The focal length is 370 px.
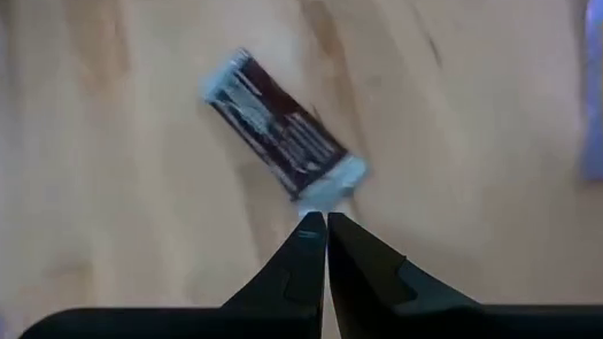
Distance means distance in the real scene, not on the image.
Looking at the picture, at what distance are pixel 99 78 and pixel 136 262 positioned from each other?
113mm

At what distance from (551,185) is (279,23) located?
13.7 cm

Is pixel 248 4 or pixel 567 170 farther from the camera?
pixel 248 4

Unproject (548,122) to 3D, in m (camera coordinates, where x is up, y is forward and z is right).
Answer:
(0.017, 0.136, 0.090)

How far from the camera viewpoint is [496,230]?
0.13 metres

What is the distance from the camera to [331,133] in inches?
6.40

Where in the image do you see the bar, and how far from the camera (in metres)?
(283, 140), 0.165 metres

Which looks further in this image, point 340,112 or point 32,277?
point 32,277

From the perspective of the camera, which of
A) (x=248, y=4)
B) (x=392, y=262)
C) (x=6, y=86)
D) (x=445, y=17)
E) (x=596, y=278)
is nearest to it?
(x=392, y=262)

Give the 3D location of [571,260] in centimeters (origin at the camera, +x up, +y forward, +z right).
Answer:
(-3.0, 12.4, 9.0)

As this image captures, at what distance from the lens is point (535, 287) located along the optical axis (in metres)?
0.12

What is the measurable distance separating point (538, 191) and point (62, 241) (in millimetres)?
222

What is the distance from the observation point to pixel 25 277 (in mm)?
197

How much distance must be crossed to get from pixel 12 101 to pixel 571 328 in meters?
0.30

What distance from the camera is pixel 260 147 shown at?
0.17m

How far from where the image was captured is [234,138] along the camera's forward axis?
0.18 m

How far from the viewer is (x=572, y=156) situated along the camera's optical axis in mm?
131

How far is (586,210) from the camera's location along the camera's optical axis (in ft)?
0.41
